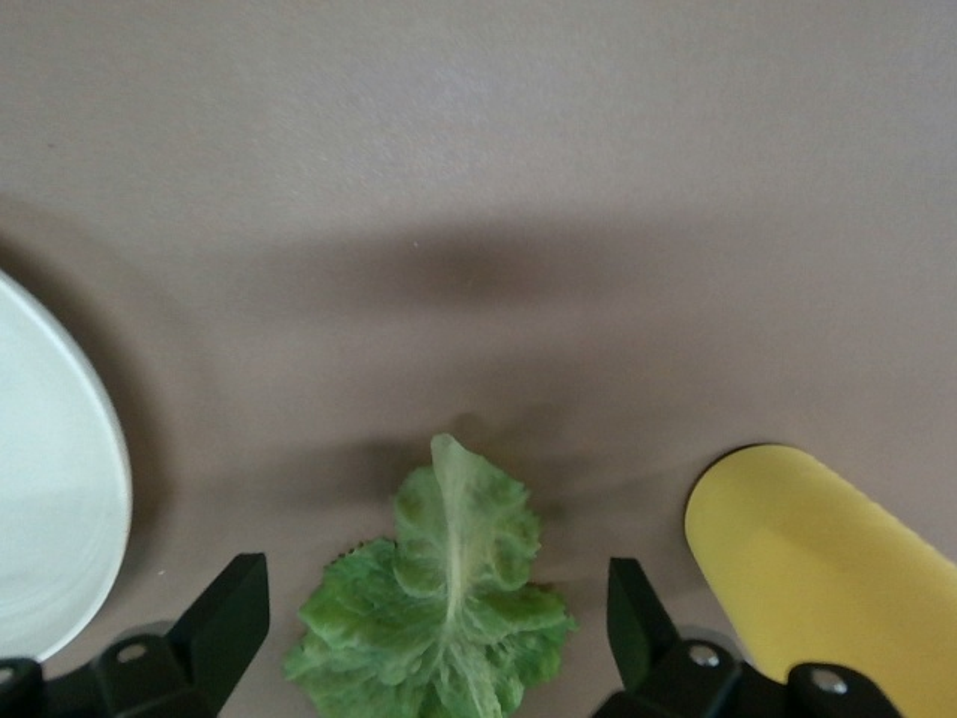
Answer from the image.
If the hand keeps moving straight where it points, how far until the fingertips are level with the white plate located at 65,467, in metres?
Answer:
Ignoring sideways offset, the white plate located at 65,467 is ahead of the fingertips along the tool axis by 0.066 m.
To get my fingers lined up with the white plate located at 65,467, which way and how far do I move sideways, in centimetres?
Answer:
The arm's lateral step to align the jaws with the white plate located at 65,467 is 15.4 cm to the left.
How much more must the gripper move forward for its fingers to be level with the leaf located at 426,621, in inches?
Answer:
Along where the gripper points, the separation between its tips and the leaf located at 426,621 is 2.9 in.
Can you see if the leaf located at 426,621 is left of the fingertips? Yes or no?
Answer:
Yes
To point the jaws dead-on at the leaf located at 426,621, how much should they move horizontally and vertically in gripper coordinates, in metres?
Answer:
In the gripper's own frame, pointing the fingers straight at the leaf located at 426,621 calls for a shift of 0.012 m to the left and 0.059 m down.
